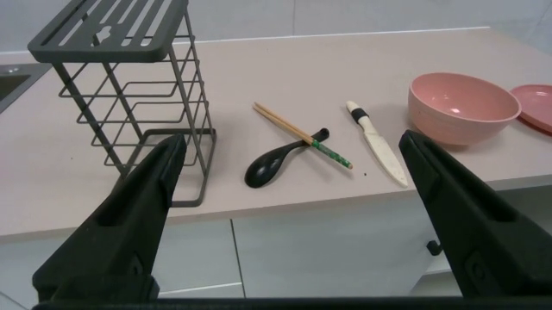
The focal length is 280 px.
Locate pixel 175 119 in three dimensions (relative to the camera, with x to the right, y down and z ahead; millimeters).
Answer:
(-176, -70, 499)

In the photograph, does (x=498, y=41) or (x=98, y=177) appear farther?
(x=498, y=41)

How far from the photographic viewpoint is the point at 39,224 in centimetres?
34.1

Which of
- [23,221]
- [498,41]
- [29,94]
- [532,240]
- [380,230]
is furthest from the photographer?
[498,41]

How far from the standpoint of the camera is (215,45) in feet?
2.495

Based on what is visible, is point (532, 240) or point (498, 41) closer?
point (532, 240)

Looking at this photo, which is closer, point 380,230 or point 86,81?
point 380,230

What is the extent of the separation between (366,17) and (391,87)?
337mm

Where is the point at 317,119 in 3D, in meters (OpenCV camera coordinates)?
(0.076, -0.069, 0.493)

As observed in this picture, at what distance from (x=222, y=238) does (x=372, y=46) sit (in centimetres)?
64.9

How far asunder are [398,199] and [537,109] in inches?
15.37

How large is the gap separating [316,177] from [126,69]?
534 mm

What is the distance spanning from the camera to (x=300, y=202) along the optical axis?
35.6cm

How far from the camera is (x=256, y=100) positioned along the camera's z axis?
543mm

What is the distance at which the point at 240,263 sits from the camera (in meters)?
0.464

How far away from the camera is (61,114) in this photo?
0.510m

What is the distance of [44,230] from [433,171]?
0.417 metres

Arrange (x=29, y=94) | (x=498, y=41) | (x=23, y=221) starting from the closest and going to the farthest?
(x=23, y=221), (x=29, y=94), (x=498, y=41)

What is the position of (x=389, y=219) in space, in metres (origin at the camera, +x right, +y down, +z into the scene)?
(0.179, 0.094, 0.434)

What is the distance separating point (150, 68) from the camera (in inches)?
25.77

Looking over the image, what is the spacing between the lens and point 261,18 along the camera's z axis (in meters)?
0.757

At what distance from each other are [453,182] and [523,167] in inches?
16.84

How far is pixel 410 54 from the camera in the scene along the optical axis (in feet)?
2.347
